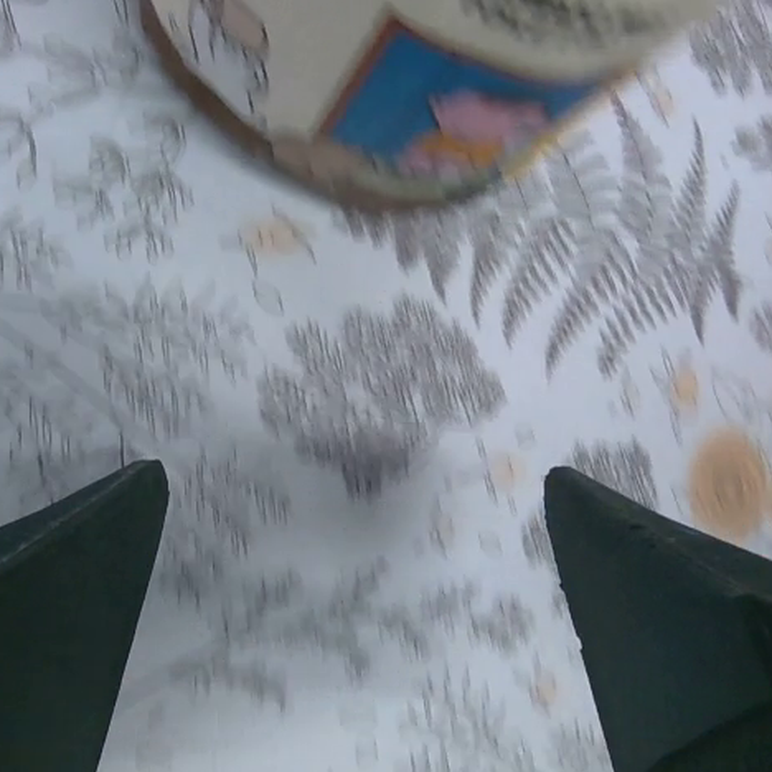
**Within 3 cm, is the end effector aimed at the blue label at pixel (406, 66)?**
no

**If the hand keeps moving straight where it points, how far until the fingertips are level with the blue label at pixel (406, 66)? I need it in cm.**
about 3.3 cm

